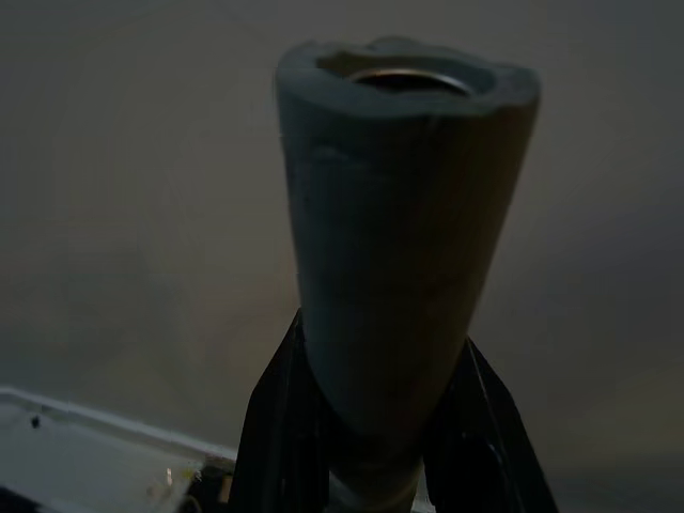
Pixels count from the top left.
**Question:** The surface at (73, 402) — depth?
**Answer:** 81.8 cm

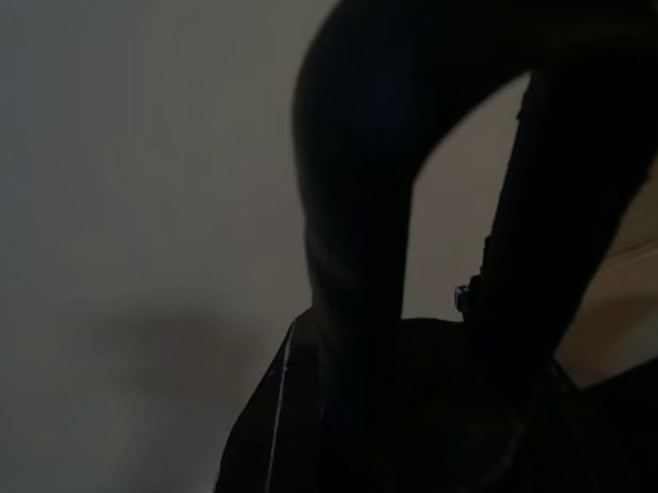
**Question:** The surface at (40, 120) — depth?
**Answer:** 27.6 cm

